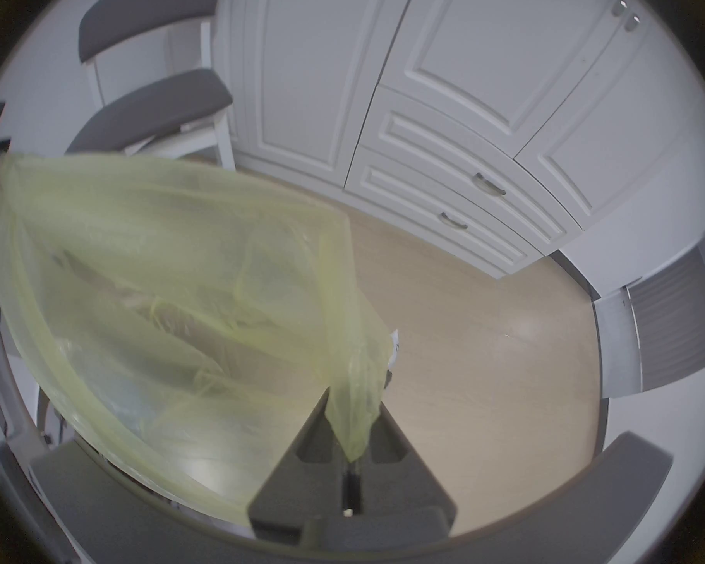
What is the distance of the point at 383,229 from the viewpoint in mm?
765

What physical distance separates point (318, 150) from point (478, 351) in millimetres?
905

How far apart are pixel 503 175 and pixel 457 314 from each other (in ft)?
1.61

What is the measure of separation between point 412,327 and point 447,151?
53.2cm

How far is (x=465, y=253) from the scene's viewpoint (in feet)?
2.53

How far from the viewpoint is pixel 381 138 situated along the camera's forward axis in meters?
0.49

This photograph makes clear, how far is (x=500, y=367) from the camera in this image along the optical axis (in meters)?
0.66

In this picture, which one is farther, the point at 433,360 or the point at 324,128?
the point at 433,360

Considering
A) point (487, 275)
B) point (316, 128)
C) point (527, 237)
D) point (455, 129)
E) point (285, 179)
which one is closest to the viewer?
point (455, 129)

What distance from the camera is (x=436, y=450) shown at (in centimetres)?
48.8

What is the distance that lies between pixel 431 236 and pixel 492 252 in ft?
0.86

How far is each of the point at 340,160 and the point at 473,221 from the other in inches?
19.52

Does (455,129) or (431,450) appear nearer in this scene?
(455,129)

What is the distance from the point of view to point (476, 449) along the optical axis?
51.0 cm

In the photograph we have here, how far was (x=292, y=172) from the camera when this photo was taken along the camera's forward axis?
692 millimetres

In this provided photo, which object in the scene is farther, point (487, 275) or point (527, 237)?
point (487, 275)

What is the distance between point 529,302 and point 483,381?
0.58 metres

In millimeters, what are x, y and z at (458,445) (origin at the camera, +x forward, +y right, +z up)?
(506, 357, -539)

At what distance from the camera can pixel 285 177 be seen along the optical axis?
0.72m

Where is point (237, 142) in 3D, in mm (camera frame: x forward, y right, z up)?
(602, -436, 534)

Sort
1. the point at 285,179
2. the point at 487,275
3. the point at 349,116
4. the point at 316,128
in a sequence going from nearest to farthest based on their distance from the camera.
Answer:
the point at 349,116
the point at 316,128
the point at 285,179
the point at 487,275

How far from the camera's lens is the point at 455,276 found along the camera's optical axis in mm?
769

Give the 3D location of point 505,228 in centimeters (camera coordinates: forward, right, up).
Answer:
(58.6, 53.1, 18.5)
